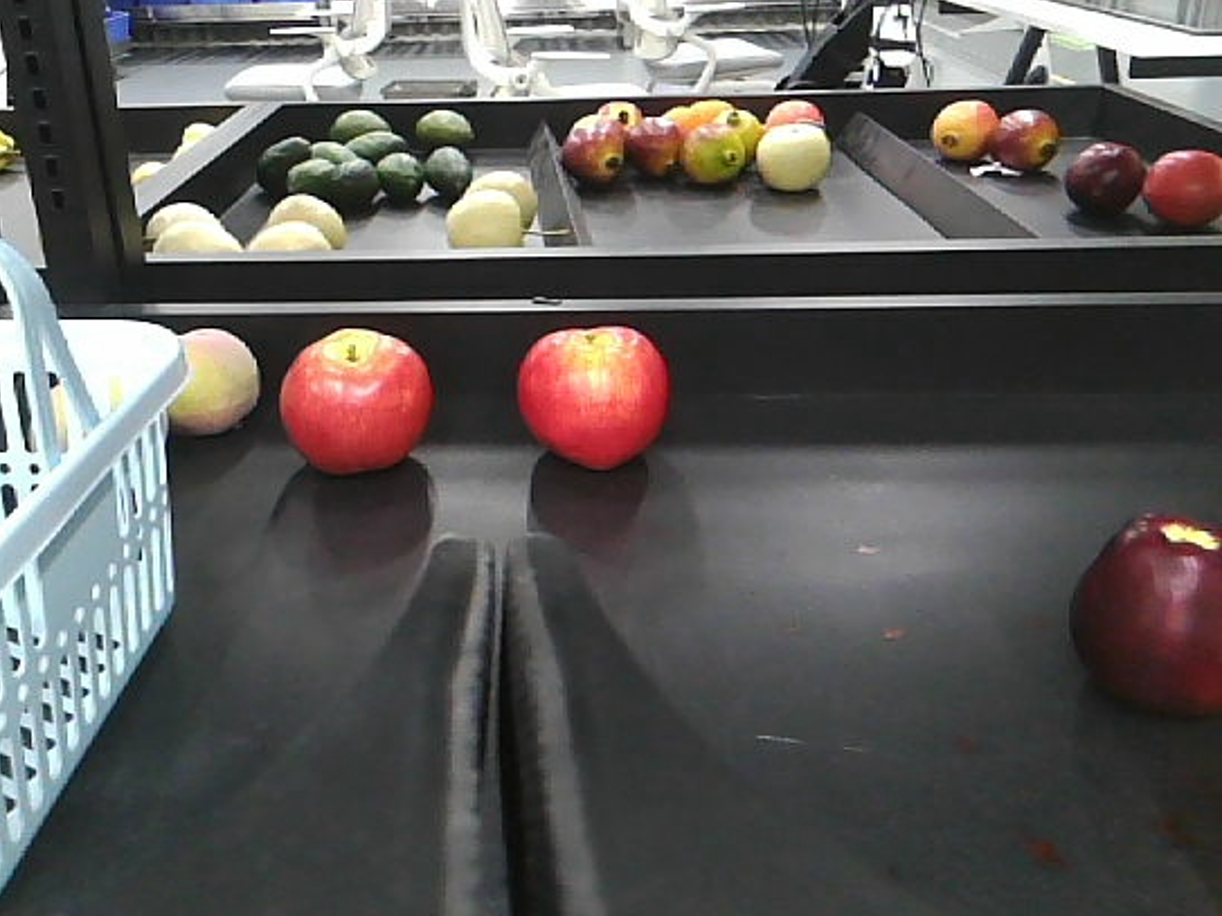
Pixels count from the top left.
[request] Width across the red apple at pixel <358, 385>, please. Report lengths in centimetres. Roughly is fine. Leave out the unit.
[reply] 10
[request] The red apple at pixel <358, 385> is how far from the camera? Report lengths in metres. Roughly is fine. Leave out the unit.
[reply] 0.70
